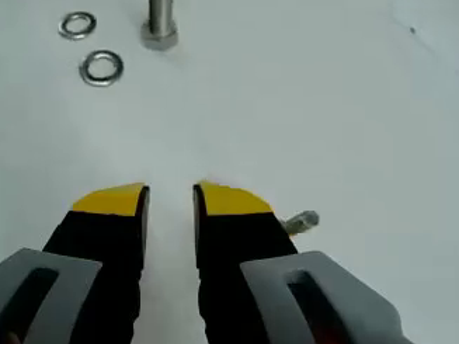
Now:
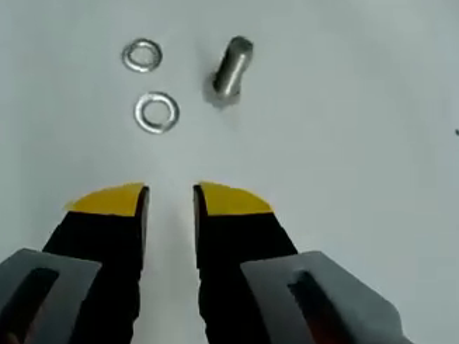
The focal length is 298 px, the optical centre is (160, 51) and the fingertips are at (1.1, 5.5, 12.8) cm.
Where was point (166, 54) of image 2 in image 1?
[98, 18]
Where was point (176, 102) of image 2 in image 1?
[118, 55]
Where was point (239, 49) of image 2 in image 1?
out of view
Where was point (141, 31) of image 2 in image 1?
[72, 7]
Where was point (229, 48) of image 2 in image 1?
out of view
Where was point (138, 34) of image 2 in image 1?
[70, 10]
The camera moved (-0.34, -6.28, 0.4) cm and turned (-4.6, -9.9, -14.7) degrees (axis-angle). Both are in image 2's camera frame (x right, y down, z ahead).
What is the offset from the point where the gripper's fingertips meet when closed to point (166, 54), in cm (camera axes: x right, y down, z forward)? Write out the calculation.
In image 1: (98, 18)
Lens distortion: small
Corrected for the turn = (98, 18) rotated by (4.6, 9.9, 14.7) degrees = (163, -14)
Shift in y = -14 − 54 = -68 px
Pixels from centre = -14 − 51 = -65 px
Depth = (focal length × move down − pixels from centre × move ahead) / shift = (298 × (-6.28) − (-65) × 0.4) / (-68) = (-1871.44 − (-26)) / (-68) = -1845.44 / (-68) = 27.1 cm
Right of the camera = (x − centre x) × depth / focal length = (166 − 160) × 27.1 / 298 = 0.5 cm
Down from the camera = (y − centre y) × depth / focal length = (54 − 51) × 27.1 / 298 = 0.3 cm
From the fingertips = (right, down, depth) − fingertips = (0.5, 0.3, 27.1) − (1.1, 5.5, 12.8) = (-0.6, -5.2, 14.3) cm
Between the fingers? no
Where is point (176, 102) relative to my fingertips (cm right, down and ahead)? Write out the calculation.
In image 1: (118, 55)
Lens distortion: small
Corrected for the turn = (118, 55) rotated by (4.6, 9.9, 14.7) degrees = (173, 27)
Shift in y = 27 − 102 = -75 px
Pixels from centre = 27 − 51 = -24 px
Depth = (focal length × move down − pixels from centre × move ahead) / shift = (298 × (-6.28) − (-24) × 0.4) / (-75) = (-1871.44 − (-9.6)) / (-75) = -1861.84 / (-75) = 24.8 cm
Right of the camera = (x − centre x) × depth / focal length = (176 − 160) × 24.8 / 298 = 1.3 cm
Down from the camera = (y − centre y) × depth / focal length = (102 − 51) × 24.8 / 298 = 4.2 cm
From the fingertips = (right, down, depth) − fingertips = (1.3, 4.2, 24.8) − (1.1, 5.5, 12.8) = (0.2, -1.3, 12.0) cm
Between the fingers? no
